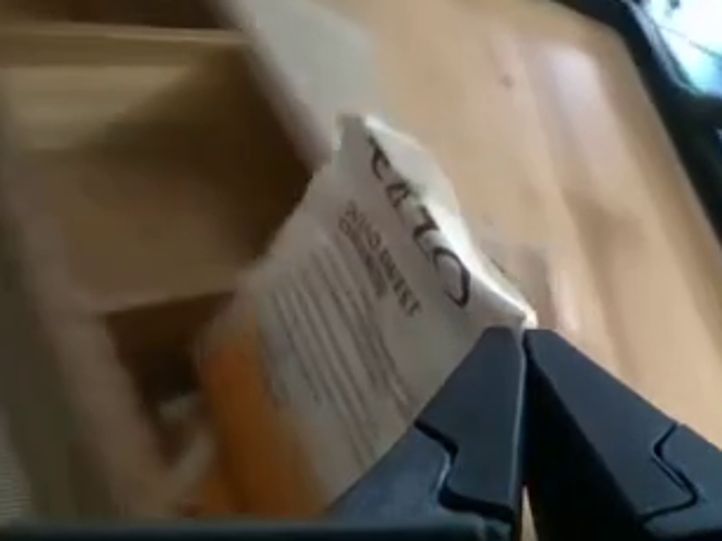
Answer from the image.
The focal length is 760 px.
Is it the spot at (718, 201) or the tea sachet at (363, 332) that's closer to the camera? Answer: the tea sachet at (363, 332)
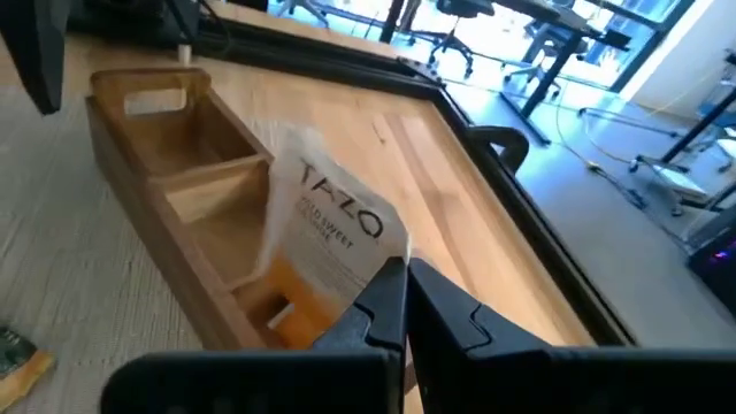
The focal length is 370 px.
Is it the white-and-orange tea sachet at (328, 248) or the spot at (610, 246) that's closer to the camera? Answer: the white-and-orange tea sachet at (328, 248)
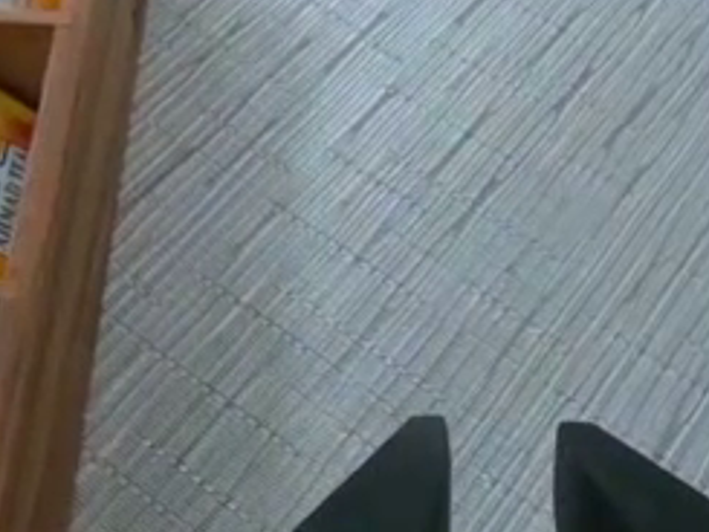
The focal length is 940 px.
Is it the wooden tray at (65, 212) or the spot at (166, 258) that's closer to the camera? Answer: the wooden tray at (65, 212)
